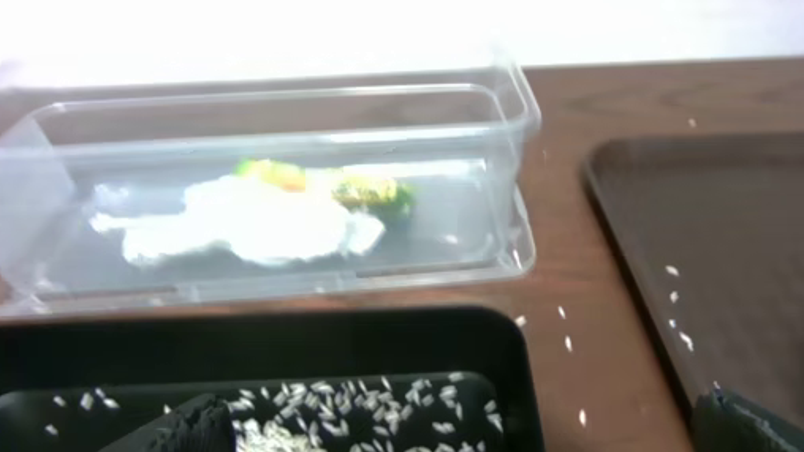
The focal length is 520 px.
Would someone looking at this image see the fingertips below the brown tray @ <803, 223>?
Yes.

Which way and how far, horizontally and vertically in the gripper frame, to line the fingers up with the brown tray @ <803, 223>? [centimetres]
Right: 23.5 centimetres; down: 7.2 centimetres.

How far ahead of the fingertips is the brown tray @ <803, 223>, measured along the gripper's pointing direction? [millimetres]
Approx. 248 millimetres.

